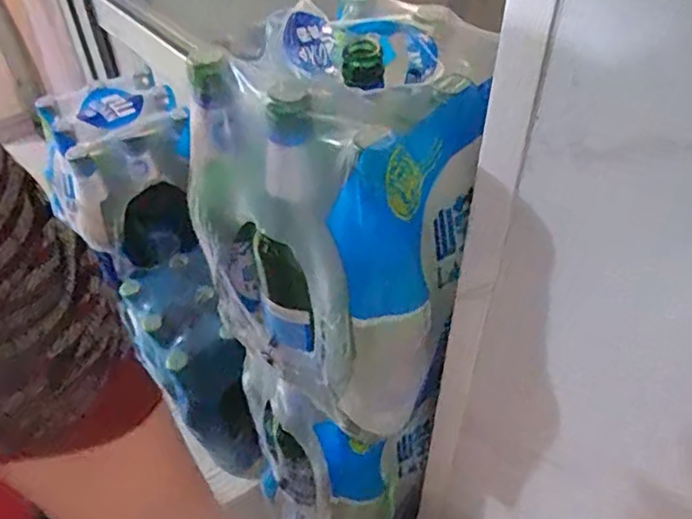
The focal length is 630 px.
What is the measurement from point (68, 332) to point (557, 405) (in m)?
0.278

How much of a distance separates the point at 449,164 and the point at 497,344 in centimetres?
11.8

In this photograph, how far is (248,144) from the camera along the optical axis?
1.276ft

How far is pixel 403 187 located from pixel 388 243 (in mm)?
33

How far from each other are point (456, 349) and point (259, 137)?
7.76 inches

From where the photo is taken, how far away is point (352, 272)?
1.188 feet

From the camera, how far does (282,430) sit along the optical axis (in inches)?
23.76

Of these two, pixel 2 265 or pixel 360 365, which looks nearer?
pixel 2 265

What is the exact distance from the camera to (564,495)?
427mm

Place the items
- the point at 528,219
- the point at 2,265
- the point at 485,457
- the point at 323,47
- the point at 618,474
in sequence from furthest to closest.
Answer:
the point at 485,457 > the point at 323,47 > the point at 618,474 > the point at 528,219 > the point at 2,265

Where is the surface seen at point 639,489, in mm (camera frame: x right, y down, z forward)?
(170, 133, 367)

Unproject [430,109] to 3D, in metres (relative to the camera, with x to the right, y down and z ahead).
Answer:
(0.049, -0.086, 0.363)

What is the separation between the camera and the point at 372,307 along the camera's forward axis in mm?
371

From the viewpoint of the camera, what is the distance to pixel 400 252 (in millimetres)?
354

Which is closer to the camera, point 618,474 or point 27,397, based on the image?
point 27,397

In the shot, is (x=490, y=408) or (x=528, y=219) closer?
(x=528, y=219)

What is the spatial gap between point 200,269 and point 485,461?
474 mm

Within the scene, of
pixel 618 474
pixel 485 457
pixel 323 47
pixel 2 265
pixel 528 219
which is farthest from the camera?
pixel 485 457

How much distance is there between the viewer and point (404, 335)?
0.400 metres

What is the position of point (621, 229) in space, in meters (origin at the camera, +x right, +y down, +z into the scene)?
(0.122, -0.013, 0.280)

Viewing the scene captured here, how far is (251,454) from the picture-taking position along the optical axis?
0.913 metres

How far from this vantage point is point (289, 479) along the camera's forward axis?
66.0 centimetres

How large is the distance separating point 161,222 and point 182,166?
0.256ft
